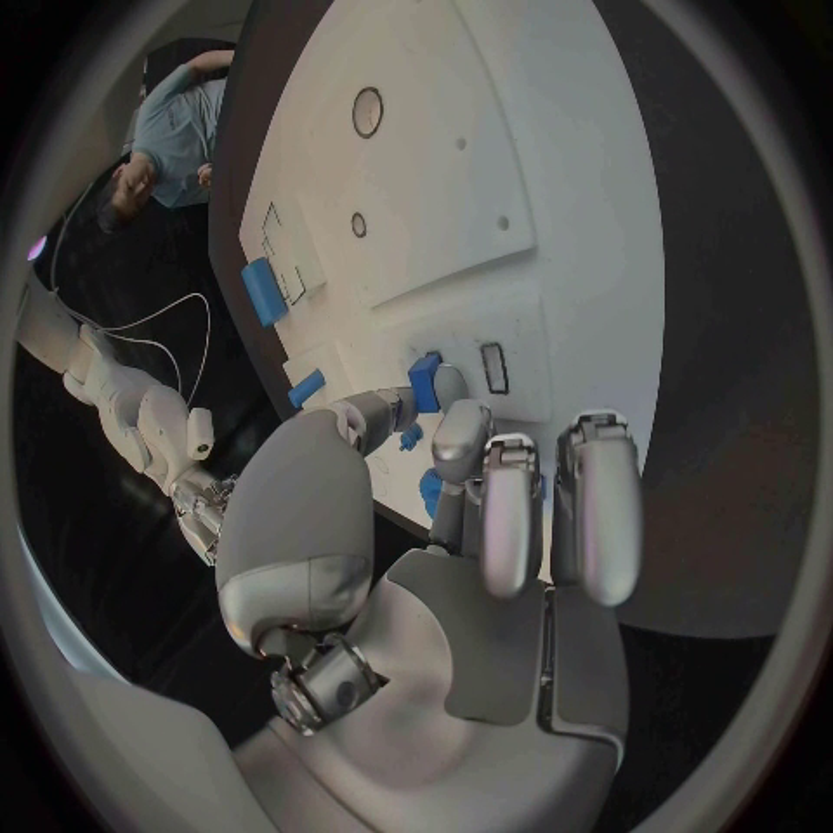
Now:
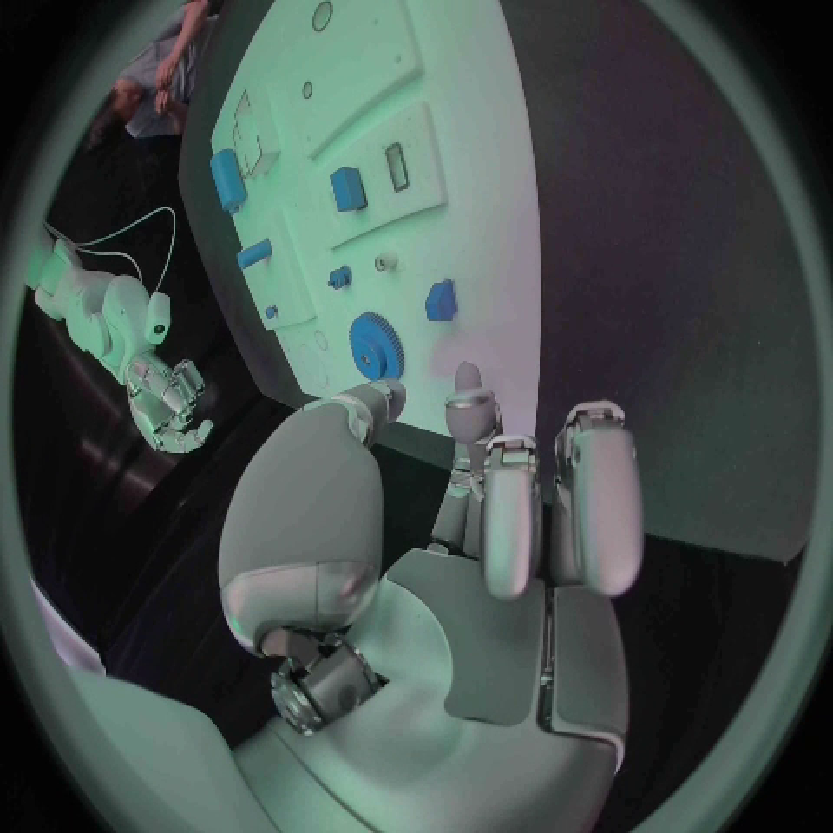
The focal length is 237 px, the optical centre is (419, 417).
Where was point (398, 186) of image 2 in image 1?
[494, 388]
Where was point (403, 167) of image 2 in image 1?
[503, 371]
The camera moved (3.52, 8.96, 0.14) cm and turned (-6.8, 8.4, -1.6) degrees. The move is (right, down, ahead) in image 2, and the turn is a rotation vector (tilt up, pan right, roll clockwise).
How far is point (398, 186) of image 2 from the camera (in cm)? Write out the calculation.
In image 1: (494, 388)
Lens distortion: small
Corrected for the turn = (494, 388) rotated by (6.8, -8.4, 1.6) degrees = (459, 362)
Disparity in y = 362 − 186 = 176 px
Pixels from centre = 362 − 417 = -55 px
Depth = (focal length × move down − pixels from centre × move ahead) / disparity = (237 × 8.96 − (-55) × 0.14) / 176 = (2123.52 − (-7.7)) / 176 = 2131.22 / 176 = 12.1 cm
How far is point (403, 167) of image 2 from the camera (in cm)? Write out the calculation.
In image 1: (503, 371)
Lens distortion: small
Corrected for the turn = (503, 371) rotated by (6.8, -8.4, 1.6) degrees = (469, 345)
Disparity in y = 345 − 167 = 178 px
Pixels from centre = 345 − 417 = -72 px
Depth = (focal length × move down − pixels from centre × move ahead) / disparity = (237 × 8.96 − (-72) × 0.14) / 178 = (2123.52 − (-10.08)) / 178 = 2133.6 / 178 = 12.0 cm
